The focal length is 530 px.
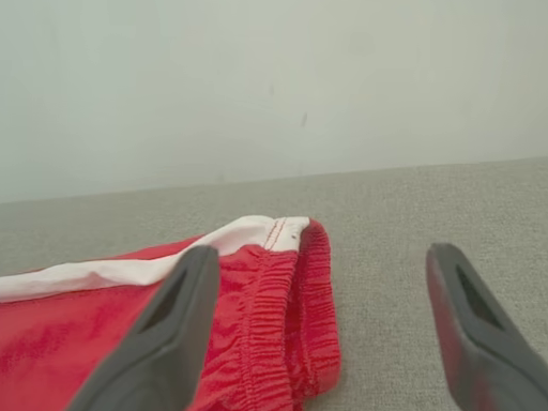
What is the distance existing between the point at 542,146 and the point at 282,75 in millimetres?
292

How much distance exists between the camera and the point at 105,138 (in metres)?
0.634

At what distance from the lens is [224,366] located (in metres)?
0.199

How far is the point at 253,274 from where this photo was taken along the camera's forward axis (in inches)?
9.03

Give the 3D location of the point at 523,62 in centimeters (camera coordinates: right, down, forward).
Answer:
(25.2, -14.5, 50.0)

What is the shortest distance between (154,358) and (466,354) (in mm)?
47

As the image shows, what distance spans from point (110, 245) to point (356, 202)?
176 millimetres

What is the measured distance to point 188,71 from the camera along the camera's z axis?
57.4 cm

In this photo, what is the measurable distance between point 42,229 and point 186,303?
14.61 inches

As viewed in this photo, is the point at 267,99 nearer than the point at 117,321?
No

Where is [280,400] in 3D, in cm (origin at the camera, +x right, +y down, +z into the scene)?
(0.3, 7.1, 19.2)

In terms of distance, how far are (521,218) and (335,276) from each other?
0.131m

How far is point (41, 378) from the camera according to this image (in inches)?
9.75

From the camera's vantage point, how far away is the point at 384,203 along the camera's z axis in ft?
1.213

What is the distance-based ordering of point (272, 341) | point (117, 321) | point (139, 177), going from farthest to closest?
point (139, 177), point (117, 321), point (272, 341)

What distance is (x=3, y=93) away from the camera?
2.065ft

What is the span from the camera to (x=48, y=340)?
0.264 metres

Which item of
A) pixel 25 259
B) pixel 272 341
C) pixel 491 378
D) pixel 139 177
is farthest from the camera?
pixel 139 177

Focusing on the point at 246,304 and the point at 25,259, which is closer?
the point at 246,304

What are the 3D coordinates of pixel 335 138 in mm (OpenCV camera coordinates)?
(69, -75, 579)

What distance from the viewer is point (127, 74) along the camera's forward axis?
1.933 ft

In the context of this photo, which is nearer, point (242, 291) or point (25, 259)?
point (242, 291)

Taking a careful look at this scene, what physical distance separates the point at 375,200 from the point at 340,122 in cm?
21.0
